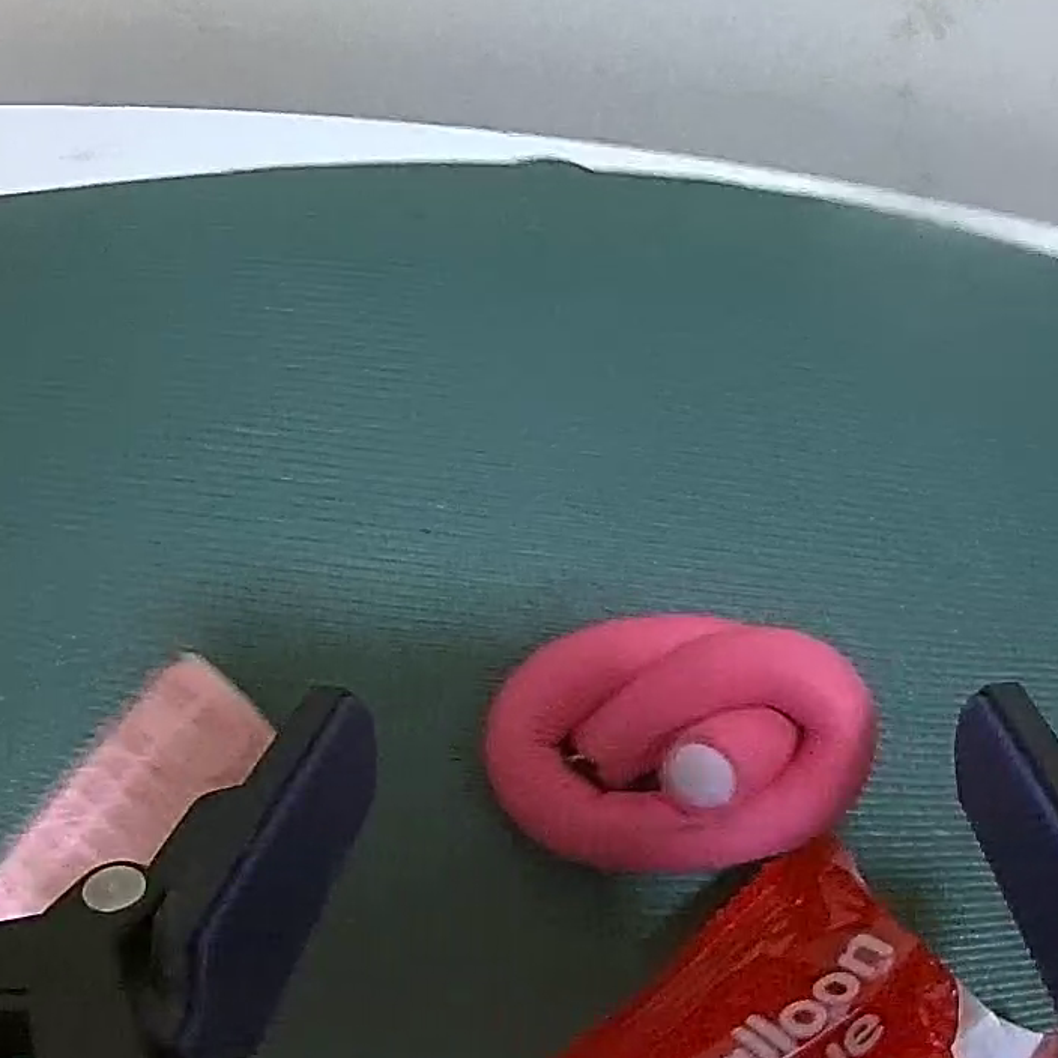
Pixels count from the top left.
1. how long the pink hair roller located at (x=753, y=723) in real life
~6.6cm.
2. Find the depth of the pink hair roller located at (x=753, y=723).
~14.4cm.
